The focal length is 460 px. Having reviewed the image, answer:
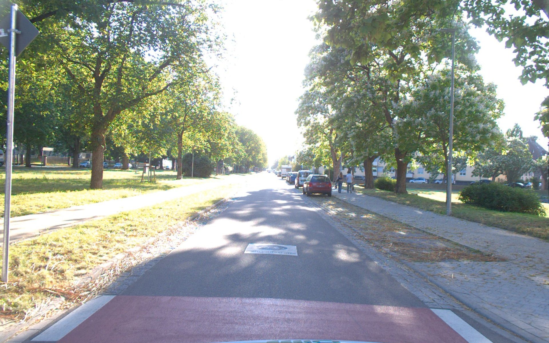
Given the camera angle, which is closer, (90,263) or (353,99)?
(90,263)

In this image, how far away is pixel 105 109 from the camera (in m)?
22.1

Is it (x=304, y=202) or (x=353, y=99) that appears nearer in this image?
(x=304, y=202)

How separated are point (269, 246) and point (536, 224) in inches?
344

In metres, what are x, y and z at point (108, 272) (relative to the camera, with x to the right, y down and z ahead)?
(-2.40, 1.39, 6.51)

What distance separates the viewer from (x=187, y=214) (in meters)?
14.3

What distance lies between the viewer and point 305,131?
6185 centimetres

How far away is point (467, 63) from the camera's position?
2878 cm

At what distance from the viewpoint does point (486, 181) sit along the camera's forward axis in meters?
22.2

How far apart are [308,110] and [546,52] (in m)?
39.0

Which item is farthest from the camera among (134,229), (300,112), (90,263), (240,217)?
(300,112)

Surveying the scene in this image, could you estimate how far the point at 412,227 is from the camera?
14.2m

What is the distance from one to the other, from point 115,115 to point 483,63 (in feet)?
76.2

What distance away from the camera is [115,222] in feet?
37.2

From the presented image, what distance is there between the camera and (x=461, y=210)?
60.2 ft

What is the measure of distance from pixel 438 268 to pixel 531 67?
12157mm

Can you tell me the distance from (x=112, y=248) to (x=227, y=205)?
42.6 ft

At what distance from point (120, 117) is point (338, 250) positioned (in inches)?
785

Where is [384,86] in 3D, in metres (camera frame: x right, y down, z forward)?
(6.23, -4.60, 27.19)

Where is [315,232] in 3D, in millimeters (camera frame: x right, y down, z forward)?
(973, 1610, 12218)

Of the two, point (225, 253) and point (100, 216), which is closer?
point (225, 253)

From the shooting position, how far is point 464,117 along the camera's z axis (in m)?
24.1

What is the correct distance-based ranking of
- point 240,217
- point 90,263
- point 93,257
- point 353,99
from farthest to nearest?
point 353,99 → point 240,217 → point 93,257 → point 90,263
